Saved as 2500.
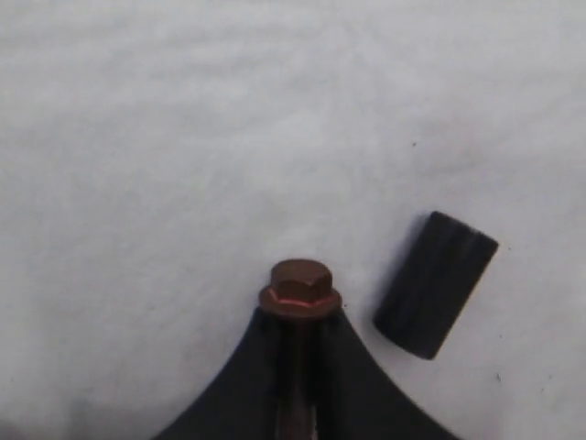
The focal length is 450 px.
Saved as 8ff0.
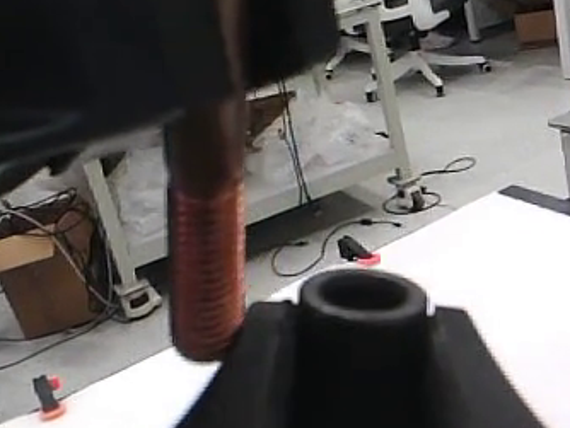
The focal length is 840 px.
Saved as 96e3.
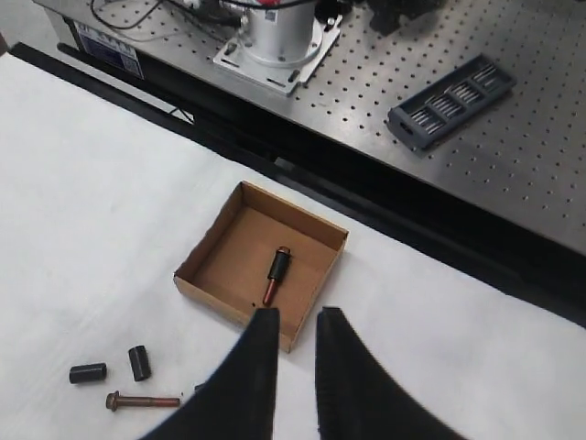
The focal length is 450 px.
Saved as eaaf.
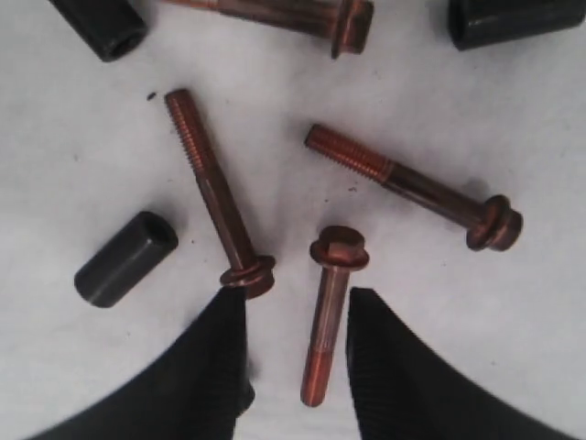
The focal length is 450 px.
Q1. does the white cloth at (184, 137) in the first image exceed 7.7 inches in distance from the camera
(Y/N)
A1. N.

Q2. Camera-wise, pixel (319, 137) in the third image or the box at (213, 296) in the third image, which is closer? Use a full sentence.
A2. Depth-wise, of pixel (319, 137) in the third image and the box at (213, 296) in the third image, the nearer is the box at (213, 296) in the third image.

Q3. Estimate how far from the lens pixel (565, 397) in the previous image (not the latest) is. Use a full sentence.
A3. Judging by eye, pixel (565, 397) in the previous image (not the latest) is 19.2 inches from the camera.

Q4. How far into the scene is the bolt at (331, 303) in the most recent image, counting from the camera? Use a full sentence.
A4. The estimated depth of the bolt at (331, 303) in the most recent image from the camera is 6.7 inches.

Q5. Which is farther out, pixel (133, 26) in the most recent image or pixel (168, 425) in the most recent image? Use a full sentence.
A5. Of pixel (133, 26) in the most recent image and pixel (168, 425) in the most recent image, the one farther from the camera is pixel (133, 26) in the most recent image.

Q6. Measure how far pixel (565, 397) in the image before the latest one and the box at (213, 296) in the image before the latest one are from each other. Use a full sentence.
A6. As the crow flies, pixel (565, 397) in the image before the latest one to the box at (213, 296) in the image before the latest one is 15.7 inches.

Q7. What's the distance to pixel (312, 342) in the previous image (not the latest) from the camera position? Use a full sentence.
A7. The camera is separated from pixel (312, 342) in the previous image (not the latest) by 20.0 inches.

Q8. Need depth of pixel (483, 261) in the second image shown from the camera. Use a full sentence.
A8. Relative to the camera, pixel (483, 261) in the second image shown sits at a depth of 29.2 inches.

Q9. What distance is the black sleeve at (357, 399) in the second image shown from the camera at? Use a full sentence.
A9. The range from the camera to the black sleeve at (357, 399) in the second image shown is 4.3 inches.

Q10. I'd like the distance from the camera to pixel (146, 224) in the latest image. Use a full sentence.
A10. The distance from the camera to pixel (146, 224) in the latest image is 6.4 inches.

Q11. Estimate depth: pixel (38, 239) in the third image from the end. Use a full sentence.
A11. Seen from the camera, pixel (38, 239) in the third image from the end lies at a depth of 102.3 inches.

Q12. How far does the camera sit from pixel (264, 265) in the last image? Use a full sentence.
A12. Along the camera's viewing axis, pixel (264, 265) in the last image is 6.5 inches out.

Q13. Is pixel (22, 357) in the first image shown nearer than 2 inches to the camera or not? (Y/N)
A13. N.

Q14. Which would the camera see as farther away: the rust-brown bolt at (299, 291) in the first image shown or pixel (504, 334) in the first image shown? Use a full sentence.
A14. Given the rust-brown bolt at (299, 291) in the first image shown and pixel (504, 334) in the first image shown, the farther one from the lens is pixel (504, 334) in the first image shown.

